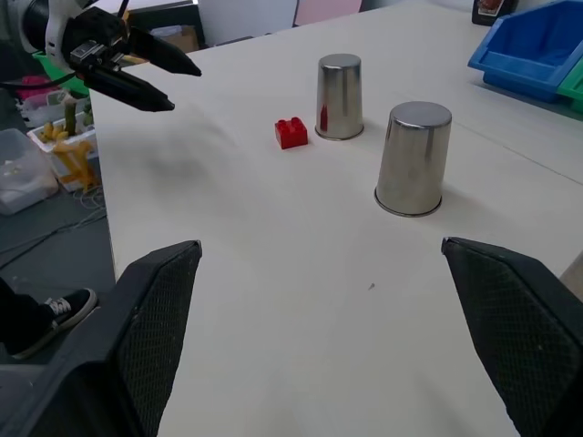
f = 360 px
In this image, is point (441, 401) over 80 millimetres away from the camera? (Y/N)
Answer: Y
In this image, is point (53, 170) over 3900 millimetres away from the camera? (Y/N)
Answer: N
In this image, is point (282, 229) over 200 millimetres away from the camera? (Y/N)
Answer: Y
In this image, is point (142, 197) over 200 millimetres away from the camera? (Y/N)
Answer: Y
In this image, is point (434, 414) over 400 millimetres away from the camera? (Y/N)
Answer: N
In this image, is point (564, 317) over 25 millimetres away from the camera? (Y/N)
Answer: Y
